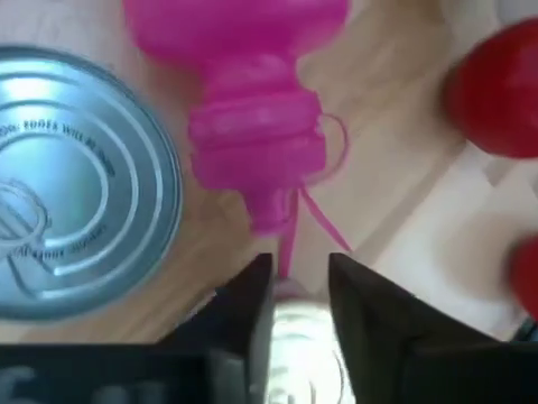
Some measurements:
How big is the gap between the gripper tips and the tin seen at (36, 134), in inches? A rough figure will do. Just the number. 4
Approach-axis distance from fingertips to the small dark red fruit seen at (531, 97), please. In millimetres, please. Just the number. 63
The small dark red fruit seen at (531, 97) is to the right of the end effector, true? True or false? True.
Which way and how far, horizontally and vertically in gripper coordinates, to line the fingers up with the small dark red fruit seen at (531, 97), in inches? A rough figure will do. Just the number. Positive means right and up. [4, 2]
